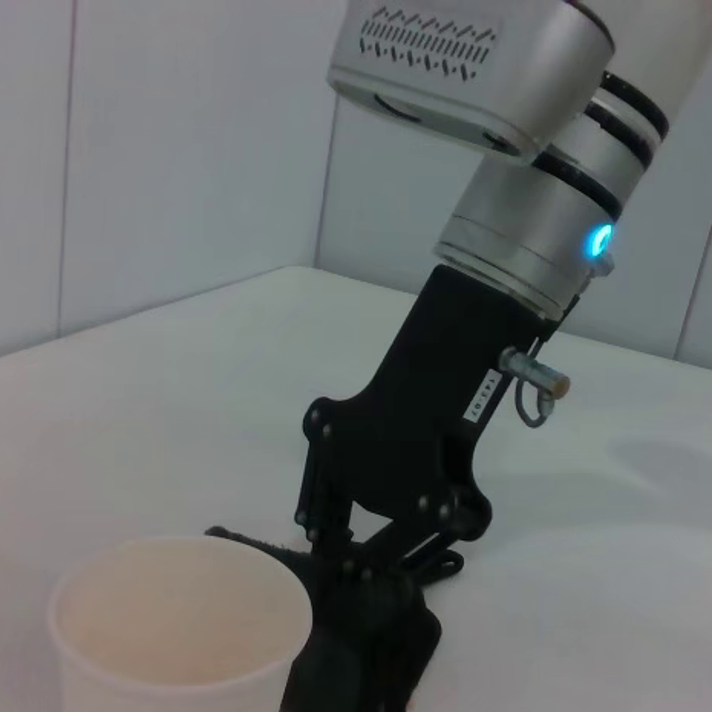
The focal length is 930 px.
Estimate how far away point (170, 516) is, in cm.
46.5
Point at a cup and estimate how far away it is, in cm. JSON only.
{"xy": [179, 634], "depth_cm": 29.1}
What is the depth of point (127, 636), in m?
0.281
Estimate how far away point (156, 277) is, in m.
0.763
